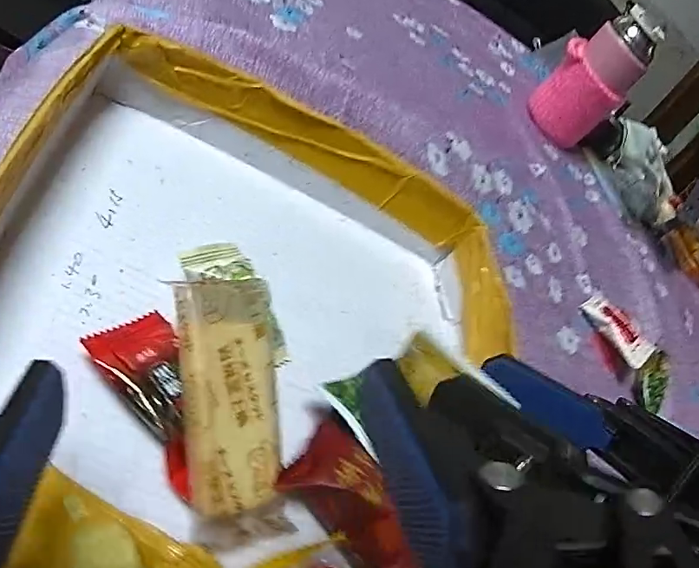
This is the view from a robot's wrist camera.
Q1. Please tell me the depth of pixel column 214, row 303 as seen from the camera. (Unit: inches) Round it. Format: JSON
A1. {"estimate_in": 7}

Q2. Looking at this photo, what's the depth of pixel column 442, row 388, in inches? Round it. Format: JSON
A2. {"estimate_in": 6}

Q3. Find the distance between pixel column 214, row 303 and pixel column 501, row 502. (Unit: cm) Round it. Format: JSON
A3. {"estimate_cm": 12}

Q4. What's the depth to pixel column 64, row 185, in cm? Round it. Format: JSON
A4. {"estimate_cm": 19}

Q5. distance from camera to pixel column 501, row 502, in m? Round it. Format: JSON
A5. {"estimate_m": 0.07}

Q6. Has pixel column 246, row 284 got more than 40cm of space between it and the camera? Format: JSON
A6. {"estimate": false}

